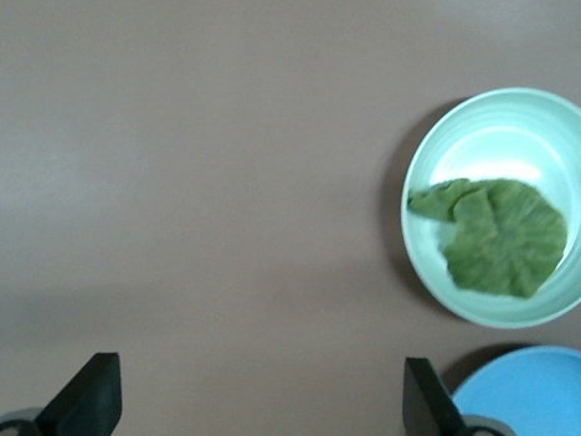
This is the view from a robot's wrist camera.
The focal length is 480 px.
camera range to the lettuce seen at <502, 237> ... 40.5 centimeters
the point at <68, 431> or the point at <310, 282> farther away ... the point at <310, 282>
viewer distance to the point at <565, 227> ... 41.6 centimeters
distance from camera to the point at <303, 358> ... 41.2 centimeters
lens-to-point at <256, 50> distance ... 39.1 centimeters
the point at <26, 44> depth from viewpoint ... 37.2 centimeters
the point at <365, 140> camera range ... 40.6 centimeters
